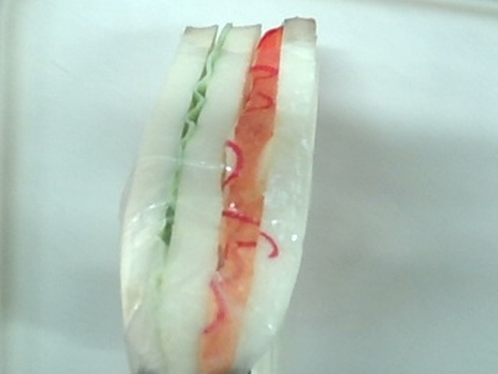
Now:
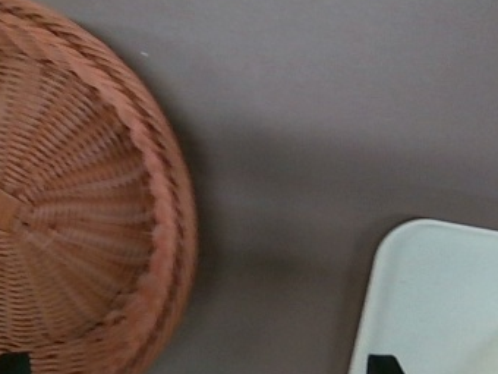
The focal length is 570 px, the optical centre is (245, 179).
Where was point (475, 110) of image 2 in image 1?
out of view
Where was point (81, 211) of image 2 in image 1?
out of view
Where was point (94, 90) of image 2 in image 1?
out of view
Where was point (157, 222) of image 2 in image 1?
out of view
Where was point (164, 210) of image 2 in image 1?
out of view
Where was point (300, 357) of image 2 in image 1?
out of view
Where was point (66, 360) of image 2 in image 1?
out of view
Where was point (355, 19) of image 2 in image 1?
out of view
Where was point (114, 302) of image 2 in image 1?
out of view
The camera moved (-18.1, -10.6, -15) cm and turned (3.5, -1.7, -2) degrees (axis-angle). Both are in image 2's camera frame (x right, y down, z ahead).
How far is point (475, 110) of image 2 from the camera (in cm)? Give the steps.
Match in image 1: out of view, so can't triangulate
Estimated depth ≈ 37.8 cm
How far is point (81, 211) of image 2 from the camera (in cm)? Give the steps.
Match in image 1: out of view, so can't triangulate
Estimated depth ≈ 40.4 cm
